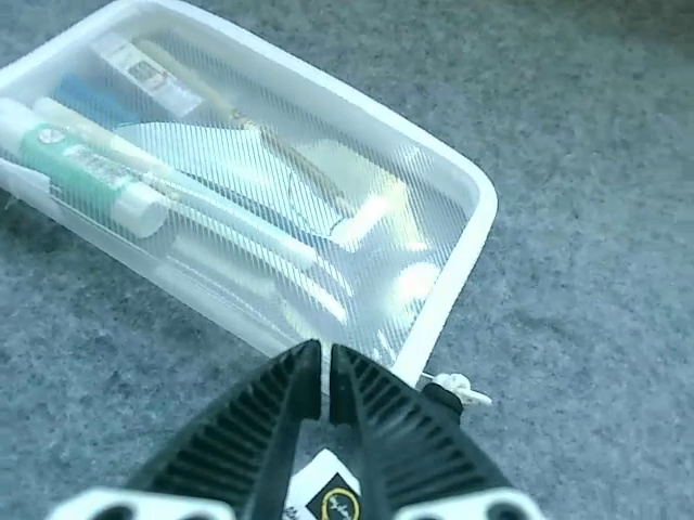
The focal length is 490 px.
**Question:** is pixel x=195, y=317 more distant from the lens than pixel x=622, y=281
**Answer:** no

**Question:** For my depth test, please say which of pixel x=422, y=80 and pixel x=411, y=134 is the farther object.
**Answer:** pixel x=422, y=80

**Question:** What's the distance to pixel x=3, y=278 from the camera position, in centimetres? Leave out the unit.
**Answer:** 19.1

